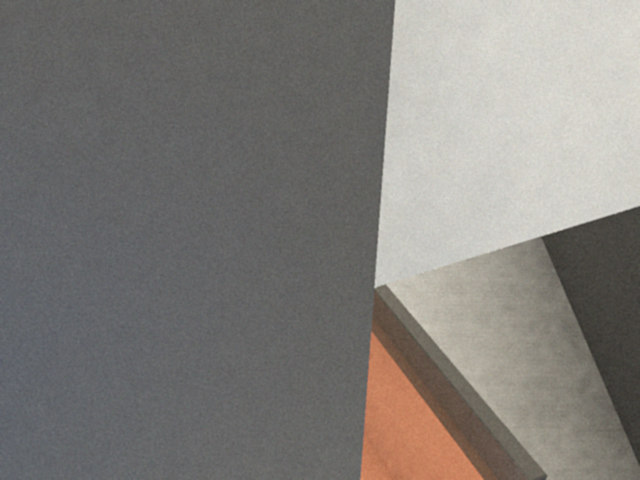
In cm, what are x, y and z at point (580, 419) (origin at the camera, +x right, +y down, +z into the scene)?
(23.4, 16.1, 63.0)

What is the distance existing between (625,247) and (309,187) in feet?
1.704

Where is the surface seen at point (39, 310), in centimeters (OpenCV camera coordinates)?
(-6.6, 1.6, 16.4)

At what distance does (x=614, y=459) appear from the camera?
59.6 cm

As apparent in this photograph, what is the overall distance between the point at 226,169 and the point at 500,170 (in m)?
0.116

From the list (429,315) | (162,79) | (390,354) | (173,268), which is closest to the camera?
(162,79)

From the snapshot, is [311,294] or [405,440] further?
[405,440]

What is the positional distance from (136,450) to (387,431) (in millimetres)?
371

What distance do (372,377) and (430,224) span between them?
326mm

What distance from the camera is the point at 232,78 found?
15.3cm

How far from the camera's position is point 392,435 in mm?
542

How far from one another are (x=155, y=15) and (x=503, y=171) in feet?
0.476

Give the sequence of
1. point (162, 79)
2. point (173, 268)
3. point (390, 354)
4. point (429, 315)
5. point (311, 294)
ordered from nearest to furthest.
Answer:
point (162, 79)
point (173, 268)
point (311, 294)
point (390, 354)
point (429, 315)

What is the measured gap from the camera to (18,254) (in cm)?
15.4

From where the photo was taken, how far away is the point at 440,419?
0.462 metres

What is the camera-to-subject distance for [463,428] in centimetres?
45.0

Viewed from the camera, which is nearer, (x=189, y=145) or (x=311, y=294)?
(x=189, y=145)

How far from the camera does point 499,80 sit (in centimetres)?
22.1

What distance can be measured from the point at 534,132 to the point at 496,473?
0.259m

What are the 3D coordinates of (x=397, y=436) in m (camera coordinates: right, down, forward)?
(0.059, 0.149, 0.533)

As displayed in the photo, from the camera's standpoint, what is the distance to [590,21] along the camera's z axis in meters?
0.224

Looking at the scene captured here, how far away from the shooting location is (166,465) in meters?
0.214

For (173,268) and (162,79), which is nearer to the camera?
(162,79)
